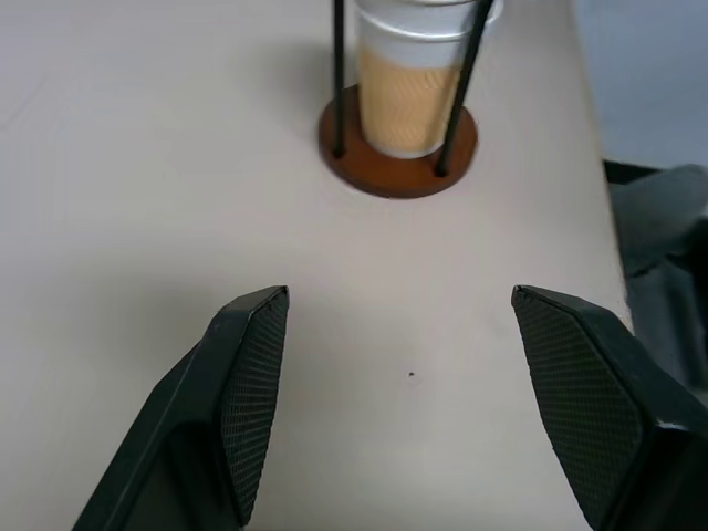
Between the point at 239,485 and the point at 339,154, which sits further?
the point at 339,154

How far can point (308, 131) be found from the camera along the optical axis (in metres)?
0.298

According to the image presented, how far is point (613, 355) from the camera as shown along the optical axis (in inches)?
2.62

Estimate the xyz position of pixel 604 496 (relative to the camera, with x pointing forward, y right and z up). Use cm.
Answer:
(6.7, 3.9, -3.6)

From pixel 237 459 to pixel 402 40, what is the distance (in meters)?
0.202

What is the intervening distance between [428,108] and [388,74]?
32 millimetres

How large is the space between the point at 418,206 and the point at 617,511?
21.9cm

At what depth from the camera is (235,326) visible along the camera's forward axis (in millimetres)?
75

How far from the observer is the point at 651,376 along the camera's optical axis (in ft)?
0.206

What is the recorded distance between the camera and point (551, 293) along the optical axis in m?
0.092

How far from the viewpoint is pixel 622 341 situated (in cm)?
6.9

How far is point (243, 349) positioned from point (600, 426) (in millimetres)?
58

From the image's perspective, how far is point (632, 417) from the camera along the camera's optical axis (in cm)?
6.0

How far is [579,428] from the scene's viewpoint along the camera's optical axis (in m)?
0.073

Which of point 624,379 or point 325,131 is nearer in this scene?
point 624,379

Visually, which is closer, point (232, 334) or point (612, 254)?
point (232, 334)

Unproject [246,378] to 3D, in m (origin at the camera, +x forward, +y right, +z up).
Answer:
(0.071, -0.017, -0.018)

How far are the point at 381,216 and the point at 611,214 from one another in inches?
5.70

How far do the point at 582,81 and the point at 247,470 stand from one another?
365mm

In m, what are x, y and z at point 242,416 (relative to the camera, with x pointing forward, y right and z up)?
(0.069, -0.018, -0.024)

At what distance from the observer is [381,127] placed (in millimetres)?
266
